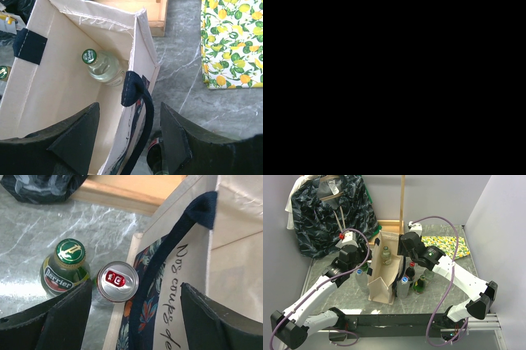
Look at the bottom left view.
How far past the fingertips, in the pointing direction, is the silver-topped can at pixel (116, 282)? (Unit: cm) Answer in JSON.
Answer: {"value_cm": 5.7}
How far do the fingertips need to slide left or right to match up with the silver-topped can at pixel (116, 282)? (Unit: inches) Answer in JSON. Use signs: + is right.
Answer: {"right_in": -1.1}
